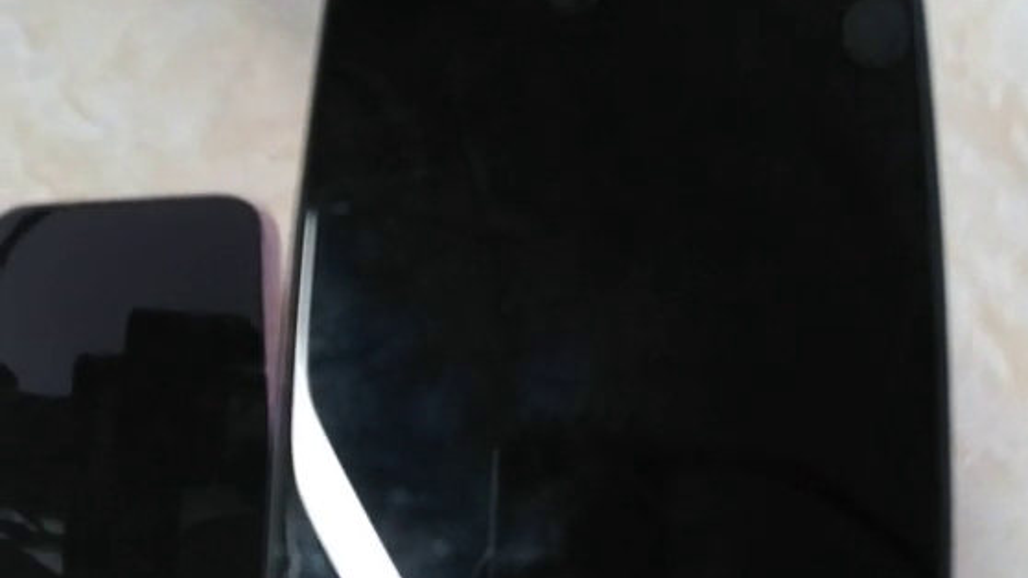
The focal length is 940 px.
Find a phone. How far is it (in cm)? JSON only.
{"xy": [616, 424], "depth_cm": 9.4}
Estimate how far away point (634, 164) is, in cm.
9.9
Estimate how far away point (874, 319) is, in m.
0.095
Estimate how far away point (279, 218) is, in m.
0.232
